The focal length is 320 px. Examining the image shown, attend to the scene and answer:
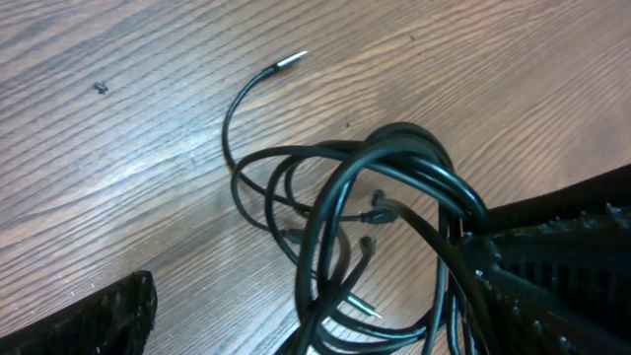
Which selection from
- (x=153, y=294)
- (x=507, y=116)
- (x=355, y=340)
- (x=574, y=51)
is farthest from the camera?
(x=574, y=51)

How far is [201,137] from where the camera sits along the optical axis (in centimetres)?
27.1

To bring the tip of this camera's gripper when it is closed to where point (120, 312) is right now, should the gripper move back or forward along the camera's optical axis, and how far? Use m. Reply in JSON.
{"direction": "back", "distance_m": 0.018}

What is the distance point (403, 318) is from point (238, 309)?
0.173 meters

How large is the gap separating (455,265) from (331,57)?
10.35 inches

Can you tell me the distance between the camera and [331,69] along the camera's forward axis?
0.320 meters

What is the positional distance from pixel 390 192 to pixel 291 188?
10.9 centimetres

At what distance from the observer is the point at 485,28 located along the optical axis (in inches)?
15.89

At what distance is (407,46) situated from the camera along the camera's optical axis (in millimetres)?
356

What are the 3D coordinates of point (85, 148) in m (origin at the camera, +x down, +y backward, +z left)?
(-0.022, -0.240, 0.175)

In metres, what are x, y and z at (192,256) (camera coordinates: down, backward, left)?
(0.065, -0.263, 0.102)

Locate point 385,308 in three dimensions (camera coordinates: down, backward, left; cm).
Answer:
(13.3, -32.7, -7.0)

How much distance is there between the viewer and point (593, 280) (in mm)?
97

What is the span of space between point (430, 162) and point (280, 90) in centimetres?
21.0

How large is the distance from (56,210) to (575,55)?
0.651 m

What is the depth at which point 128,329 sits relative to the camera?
0.264ft

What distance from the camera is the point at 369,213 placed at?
1.052ft

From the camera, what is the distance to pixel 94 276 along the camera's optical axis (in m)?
0.237

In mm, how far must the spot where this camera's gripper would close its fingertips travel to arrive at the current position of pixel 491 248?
71

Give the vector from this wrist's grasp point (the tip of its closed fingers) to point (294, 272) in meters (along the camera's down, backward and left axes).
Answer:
(0.055, -0.205, 0.020)

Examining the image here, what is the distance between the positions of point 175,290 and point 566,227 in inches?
10.22

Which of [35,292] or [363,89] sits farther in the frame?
[363,89]

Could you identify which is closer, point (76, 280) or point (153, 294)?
point (153, 294)

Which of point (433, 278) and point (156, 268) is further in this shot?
point (433, 278)

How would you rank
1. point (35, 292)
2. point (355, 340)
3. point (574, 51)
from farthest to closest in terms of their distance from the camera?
point (574, 51)
point (355, 340)
point (35, 292)

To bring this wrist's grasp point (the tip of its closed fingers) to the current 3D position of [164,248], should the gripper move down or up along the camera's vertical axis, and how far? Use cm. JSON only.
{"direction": "down", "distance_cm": 2.3}

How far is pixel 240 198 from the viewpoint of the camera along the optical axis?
28.0 cm
